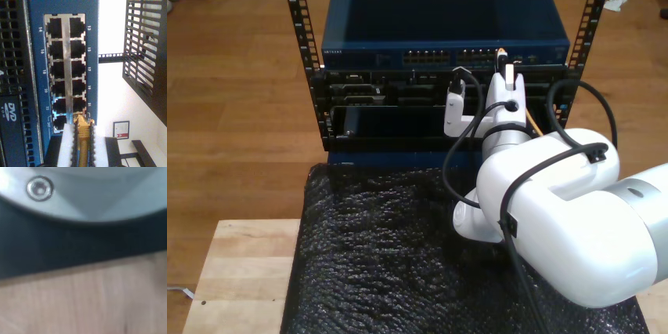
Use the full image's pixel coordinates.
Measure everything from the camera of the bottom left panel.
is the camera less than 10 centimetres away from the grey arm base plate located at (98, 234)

No

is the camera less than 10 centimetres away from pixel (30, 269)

No

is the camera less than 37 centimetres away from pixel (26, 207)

Yes

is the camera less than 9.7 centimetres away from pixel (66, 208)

No

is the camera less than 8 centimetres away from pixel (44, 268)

No

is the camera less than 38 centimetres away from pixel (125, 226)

Yes

